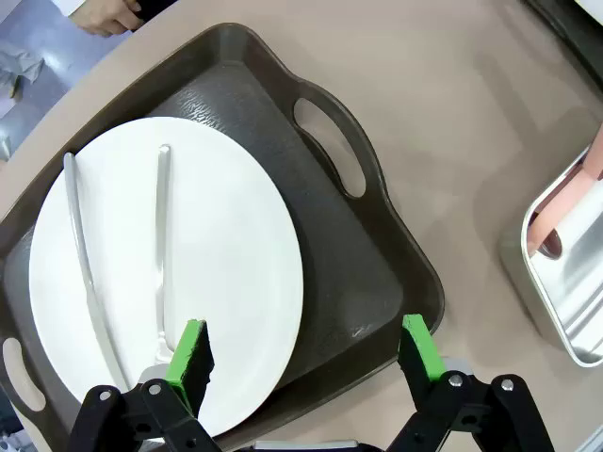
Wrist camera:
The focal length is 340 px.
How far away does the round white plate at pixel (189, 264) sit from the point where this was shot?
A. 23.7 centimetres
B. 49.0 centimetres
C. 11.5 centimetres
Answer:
A
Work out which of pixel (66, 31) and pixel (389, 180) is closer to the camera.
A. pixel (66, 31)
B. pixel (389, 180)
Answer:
B
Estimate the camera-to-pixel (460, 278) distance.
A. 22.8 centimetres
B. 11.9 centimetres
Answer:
A
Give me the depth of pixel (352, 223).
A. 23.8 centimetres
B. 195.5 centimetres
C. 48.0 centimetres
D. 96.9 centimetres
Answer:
A
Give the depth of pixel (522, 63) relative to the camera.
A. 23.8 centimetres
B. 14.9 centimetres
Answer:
A
